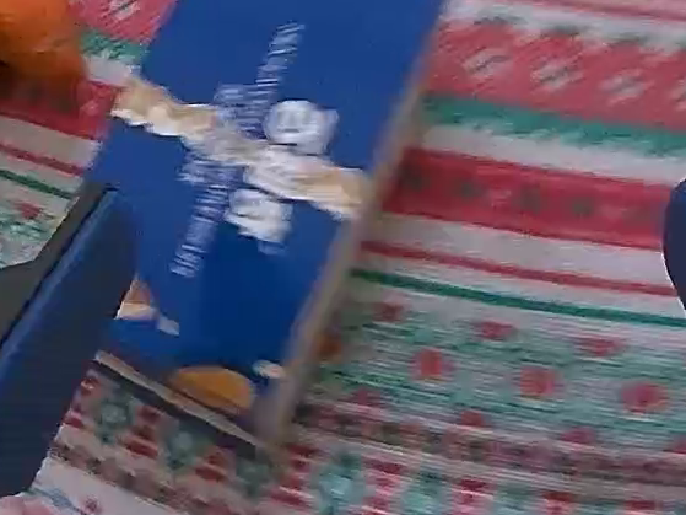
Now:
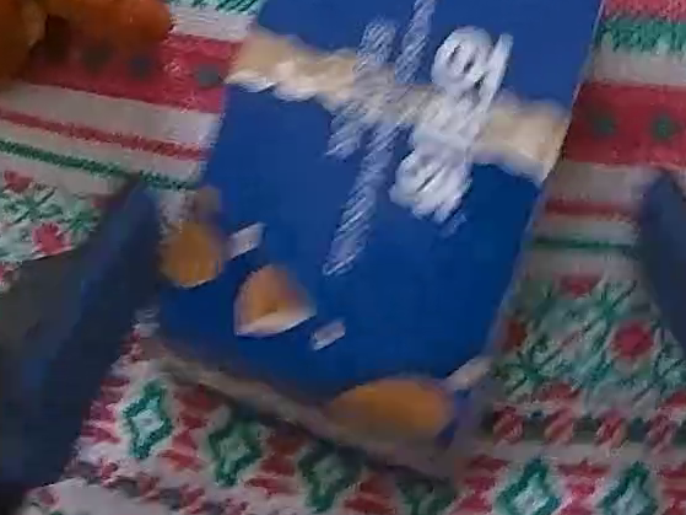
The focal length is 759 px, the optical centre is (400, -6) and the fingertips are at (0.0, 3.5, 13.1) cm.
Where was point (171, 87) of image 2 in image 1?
[85, 123]
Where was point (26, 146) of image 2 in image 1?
out of view
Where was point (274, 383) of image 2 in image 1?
[132, 358]
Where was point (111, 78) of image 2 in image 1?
[42, 111]
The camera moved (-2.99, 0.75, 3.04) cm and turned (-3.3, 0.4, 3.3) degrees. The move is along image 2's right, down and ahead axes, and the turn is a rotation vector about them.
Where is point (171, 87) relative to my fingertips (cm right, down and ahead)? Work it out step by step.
Same point in image 1: (85, 123)
Lens distortion: too large to triangulate
Depth ≈ 13.6 cm
Right of the camera ≈ -4.3 cm
Down from the camera ≈ 1.7 cm
Offset = (right, down, depth) - fingertips = (-4.3, 1.7, 13.6) - (0.0, 3.5, 13.1) = (-4.3, -1.8, 0.5) cm
Between the fingers? maybe
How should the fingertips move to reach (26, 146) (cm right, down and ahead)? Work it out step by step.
Same point in image 1: out of view, so can't triangulate
Depth ≈ 13.7 cm
Right of the camera ≈ -7.5 cm
Down from the camera ≈ 3.1 cm
Offset = (right, down, depth) - fingertips = (-7.5, 3.1, 13.7) - (0.0, 3.5, 13.1) = (-7.5, -0.4, 0.6) cm
Between the fingers? no
